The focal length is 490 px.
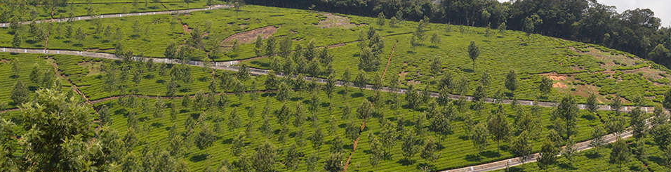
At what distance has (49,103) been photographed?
75.4 ft

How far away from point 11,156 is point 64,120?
3.18 meters

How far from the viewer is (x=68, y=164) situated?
22.9 meters

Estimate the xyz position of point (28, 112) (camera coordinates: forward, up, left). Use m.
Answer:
(22.51, -1.21, 14.89)

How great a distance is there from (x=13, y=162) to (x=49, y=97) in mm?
3414

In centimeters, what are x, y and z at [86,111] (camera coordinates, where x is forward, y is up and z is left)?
(2366, -120, 1287)

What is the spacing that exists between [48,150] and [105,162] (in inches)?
97.2

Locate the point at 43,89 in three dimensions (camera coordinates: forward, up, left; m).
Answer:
(23.22, -0.15, 14.68)

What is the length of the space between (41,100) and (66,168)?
3.39 meters

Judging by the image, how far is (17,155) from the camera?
23818 mm

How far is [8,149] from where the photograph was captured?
23.1 m

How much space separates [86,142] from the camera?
23475 millimetres

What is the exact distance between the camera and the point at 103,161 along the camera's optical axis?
24.0 meters

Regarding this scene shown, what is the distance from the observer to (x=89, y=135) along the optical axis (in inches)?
957

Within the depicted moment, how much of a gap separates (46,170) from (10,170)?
146cm

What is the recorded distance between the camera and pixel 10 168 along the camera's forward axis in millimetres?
22852

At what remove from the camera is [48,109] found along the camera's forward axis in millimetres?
23047

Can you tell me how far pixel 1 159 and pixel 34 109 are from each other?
2.73 metres
